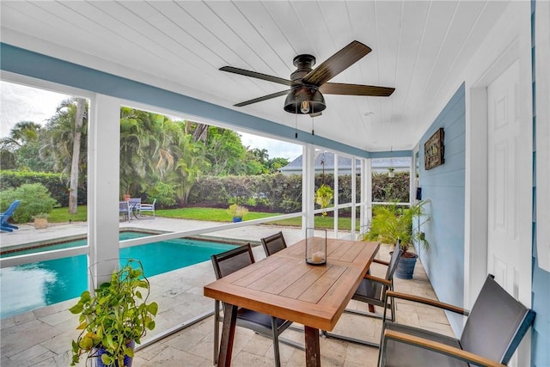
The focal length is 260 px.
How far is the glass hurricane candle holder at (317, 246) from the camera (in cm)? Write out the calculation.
Edges: (315, 228), (315, 265)
Physical span ≈ 38.5 cm
Span in the image = 265 - 228 = 37 px
Distance = focal length * physical span / span in the image = 260 * 38.5 / 37 = 270.5 cm
